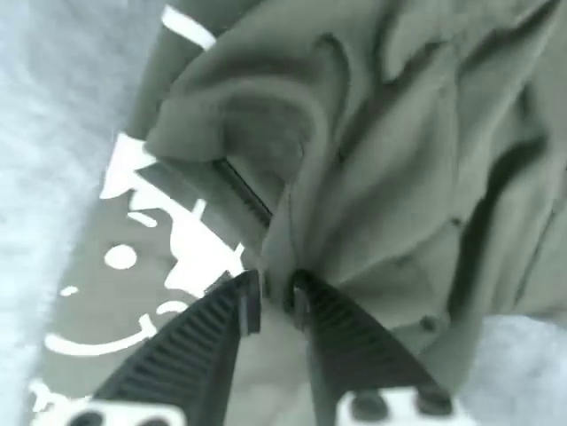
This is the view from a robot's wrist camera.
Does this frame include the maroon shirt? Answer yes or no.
No.

Give the pixel coordinates of the olive shirt.
(x=399, y=160)

